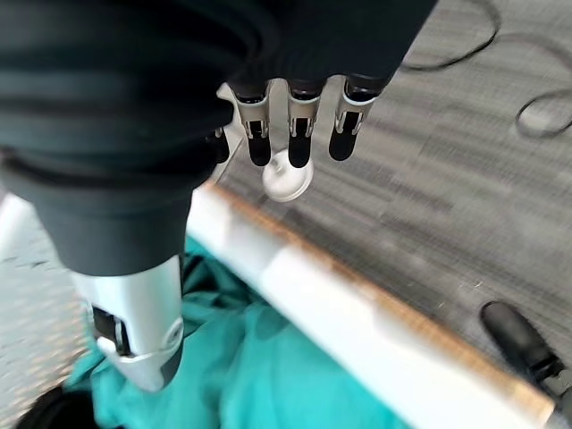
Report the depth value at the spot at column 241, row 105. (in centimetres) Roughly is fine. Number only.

13

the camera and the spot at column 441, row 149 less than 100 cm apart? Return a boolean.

true

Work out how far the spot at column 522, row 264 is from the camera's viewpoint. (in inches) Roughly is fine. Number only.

19

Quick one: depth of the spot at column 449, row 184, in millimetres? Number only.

559

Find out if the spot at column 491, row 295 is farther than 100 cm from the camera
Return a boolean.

false

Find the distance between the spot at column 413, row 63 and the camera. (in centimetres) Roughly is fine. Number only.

64

